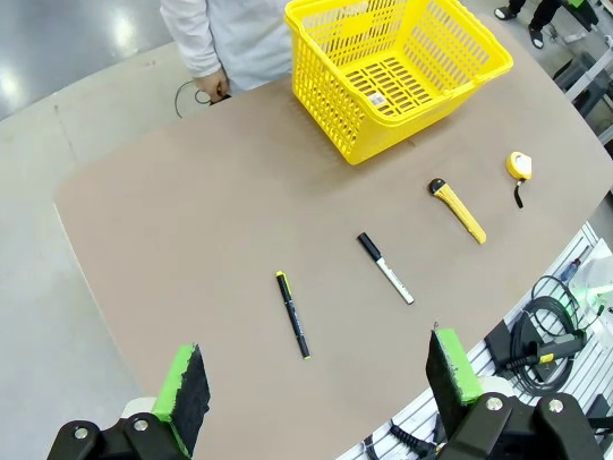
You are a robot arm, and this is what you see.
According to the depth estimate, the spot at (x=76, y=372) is 122.5 cm from the camera.
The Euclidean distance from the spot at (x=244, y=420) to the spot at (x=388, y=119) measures 45.1 cm.
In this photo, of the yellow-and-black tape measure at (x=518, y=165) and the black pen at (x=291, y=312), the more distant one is the yellow-and-black tape measure.
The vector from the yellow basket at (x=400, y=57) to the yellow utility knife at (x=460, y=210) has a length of 35.8 cm.
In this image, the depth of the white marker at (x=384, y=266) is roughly 63.8 cm.
